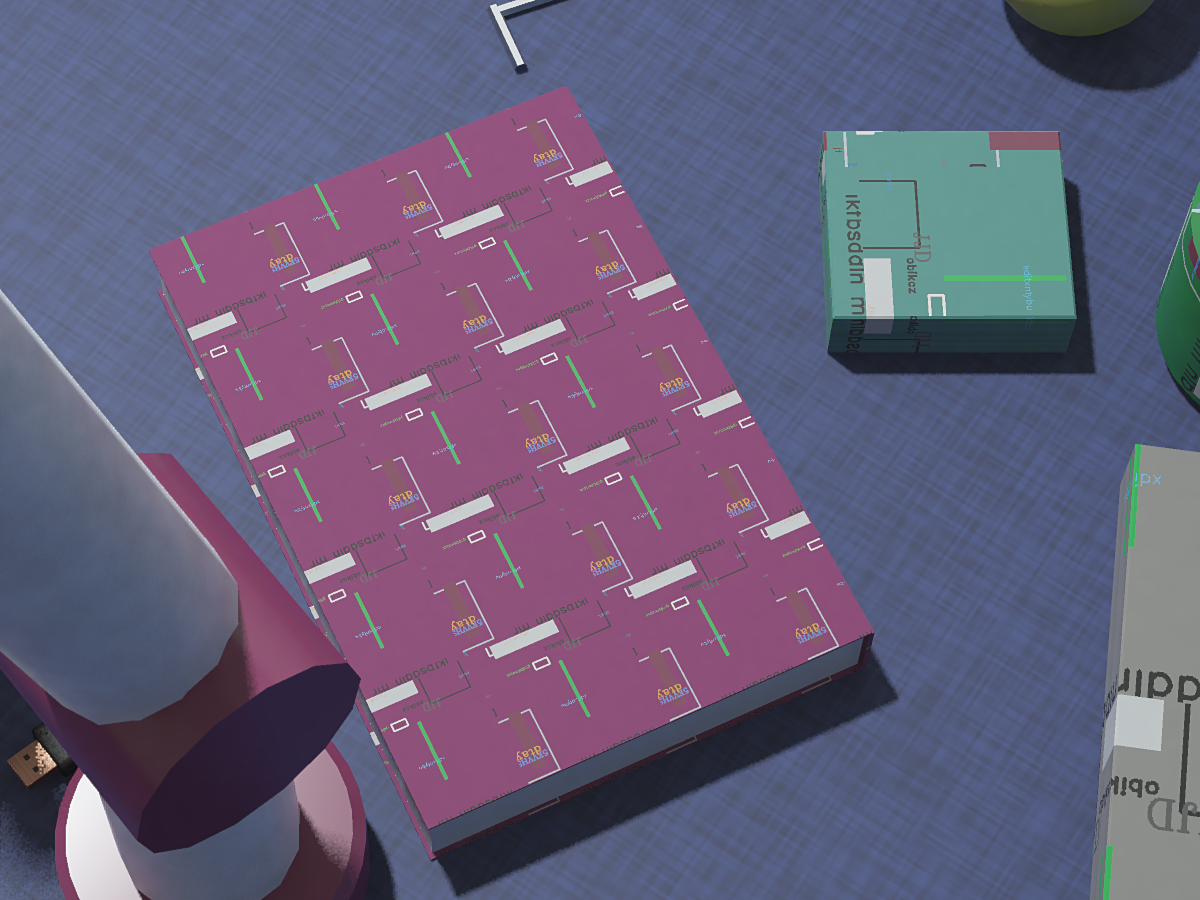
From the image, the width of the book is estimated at 0.16 meters.
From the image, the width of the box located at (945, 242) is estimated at 0.09 meters.
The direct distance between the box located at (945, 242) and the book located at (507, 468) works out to 0.18 meters.
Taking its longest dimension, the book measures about 0.24 meters.
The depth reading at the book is 1.07 meters.
